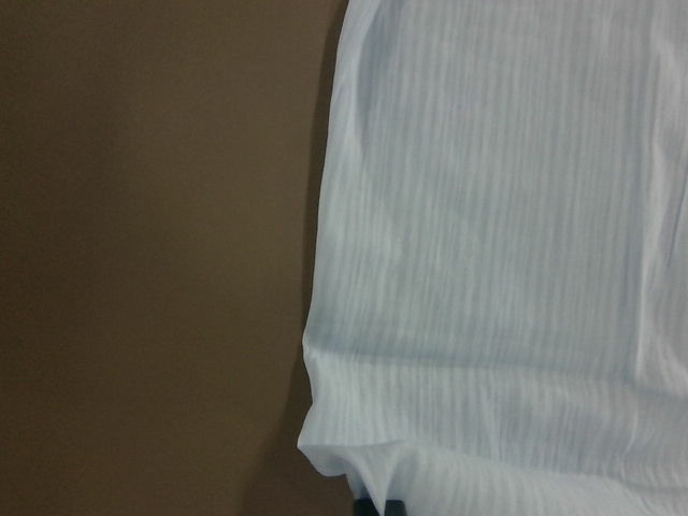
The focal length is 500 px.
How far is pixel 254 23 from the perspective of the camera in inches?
8.37

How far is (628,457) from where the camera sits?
0.707 feet

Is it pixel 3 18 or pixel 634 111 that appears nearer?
pixel 3 18

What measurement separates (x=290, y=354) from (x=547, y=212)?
0.128 meters

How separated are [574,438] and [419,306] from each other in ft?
0.289

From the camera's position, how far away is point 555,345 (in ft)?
0.712

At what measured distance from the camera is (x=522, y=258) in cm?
21.8

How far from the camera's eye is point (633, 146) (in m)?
0.225

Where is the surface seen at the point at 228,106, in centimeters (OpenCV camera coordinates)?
(-4.9, -6.5, 21.0)

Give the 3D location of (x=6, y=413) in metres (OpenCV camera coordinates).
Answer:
(-0.134, 0.060, 0.197)

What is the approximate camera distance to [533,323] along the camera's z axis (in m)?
0.217

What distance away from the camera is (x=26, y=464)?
19.7 cm

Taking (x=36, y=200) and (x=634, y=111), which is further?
(x=634, y=111)

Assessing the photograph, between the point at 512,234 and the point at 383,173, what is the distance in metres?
0.062

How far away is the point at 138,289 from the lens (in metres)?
0.204

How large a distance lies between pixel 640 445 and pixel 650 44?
0.180m

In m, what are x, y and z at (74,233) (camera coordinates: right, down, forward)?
(-0.109, -0.011, 0.203)

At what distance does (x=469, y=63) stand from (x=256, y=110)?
0.313 ft

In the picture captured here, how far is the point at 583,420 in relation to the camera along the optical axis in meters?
0.216

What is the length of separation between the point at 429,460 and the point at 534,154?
0.137 m
